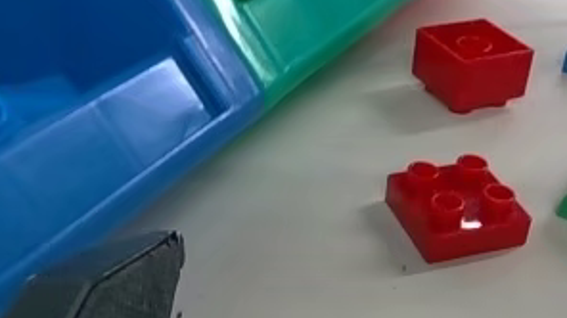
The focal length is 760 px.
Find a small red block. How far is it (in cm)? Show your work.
Location: (470, 64)
Edges: (415, 74), (530, 57)
Size in pixels = √((530 − 415)² + (74 − 57)²) = 116 px
Real size ≈ 4.3 cm
Distance from the camera = focal length × real size / size in pixels = 760 × 4.3 / 116 = 28.2 cm
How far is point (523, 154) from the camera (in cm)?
25.5
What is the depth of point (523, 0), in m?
0.380
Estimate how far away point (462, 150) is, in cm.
25.3
